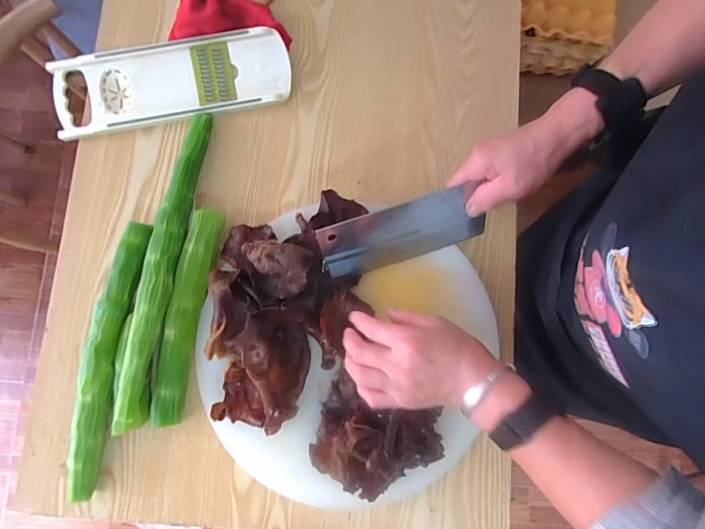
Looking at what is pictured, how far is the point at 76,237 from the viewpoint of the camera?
0.538 meters

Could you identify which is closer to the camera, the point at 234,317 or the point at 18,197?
the point at 234,317

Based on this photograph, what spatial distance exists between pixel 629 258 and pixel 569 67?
0.889 meters

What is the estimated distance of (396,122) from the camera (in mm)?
574

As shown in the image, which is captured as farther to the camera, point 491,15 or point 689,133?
point 491,15

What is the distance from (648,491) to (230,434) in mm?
402

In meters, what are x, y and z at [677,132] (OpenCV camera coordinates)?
(0.195, -0.079, 0.245)

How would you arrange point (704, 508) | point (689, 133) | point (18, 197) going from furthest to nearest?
point (18, 197)
point (704, 508)
point (689, 133)

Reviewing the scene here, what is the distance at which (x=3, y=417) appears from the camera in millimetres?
1214

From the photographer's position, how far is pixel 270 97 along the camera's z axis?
1.824 ft

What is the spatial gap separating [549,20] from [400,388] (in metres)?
0.873

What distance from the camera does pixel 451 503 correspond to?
498mm

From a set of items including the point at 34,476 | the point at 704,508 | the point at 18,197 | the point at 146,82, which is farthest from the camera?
the point at 18,197

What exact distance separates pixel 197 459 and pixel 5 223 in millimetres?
1263

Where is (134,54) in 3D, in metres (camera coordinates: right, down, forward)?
(-0.294, -0.283, 0.554)

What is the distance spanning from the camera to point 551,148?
0.385 m

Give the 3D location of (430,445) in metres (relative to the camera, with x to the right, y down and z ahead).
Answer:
(0.088, 0.204, 0.461)

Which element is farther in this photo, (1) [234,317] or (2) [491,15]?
(2) [491,15]

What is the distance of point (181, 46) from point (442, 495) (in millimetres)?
675

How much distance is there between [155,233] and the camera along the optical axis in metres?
0.498

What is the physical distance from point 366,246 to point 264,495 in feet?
1.080

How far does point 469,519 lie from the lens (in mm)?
497

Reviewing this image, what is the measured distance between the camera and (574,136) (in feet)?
1.238
